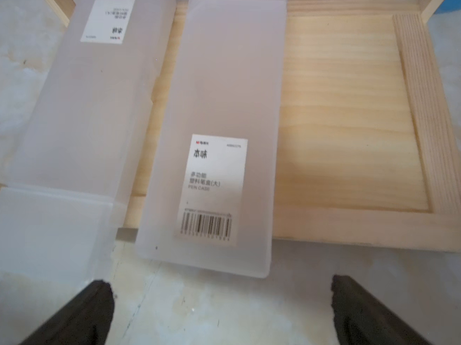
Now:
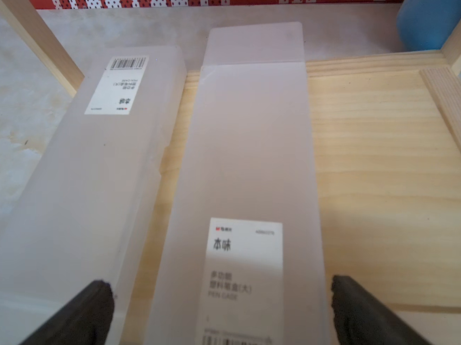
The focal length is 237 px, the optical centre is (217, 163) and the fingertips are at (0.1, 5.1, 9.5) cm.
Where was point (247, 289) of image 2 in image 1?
[217, 184]
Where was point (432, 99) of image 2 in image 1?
[396, 44]
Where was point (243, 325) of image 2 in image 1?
[212, 206]
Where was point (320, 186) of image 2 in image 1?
[288, 116]
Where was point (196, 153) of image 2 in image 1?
[182, 82]
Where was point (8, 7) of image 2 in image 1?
out of view
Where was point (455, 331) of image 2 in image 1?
[362, 220]
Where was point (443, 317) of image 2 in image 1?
[359, 212]
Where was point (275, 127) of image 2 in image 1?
[251, 63]
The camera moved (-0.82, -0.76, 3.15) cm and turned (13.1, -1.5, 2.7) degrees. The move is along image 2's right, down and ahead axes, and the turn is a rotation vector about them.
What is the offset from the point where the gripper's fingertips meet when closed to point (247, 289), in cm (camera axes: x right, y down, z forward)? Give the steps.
In image 1: (217, 184)
Lens distortion: small, but non-square pixels can throw off triangulation
Estimated depth ≈ 9.8 cm
Right of the camera ≈ 1.2 cm
Down from the camera ≈ 4.9 cm
Offset = (right, down, depth) - fingertips = (1.2, 4.9, 9.8) - (0.1, 5.1, 9.5) = (1.1, -0.2, 0.3) cm
If I closed now, would that point be between the fingertips? yes
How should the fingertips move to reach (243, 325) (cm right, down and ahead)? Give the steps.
In image 1: (212, 206)
Lens distortion: small, but non-square pixels can throw off triangulation
Estimated depth ≈ 9.2 cm
Right of the camera ≈ 1.0 cm
Down from the camera ≈ 5.9 cm
Offset = (right, down, depth) - fingertips = (1.0, 5.9, 9.2) - (0.1, 5.1, 9.5) = (0.9, 0.8, -0.3) cm
If I closed now, would that point be between the fingertips? yes
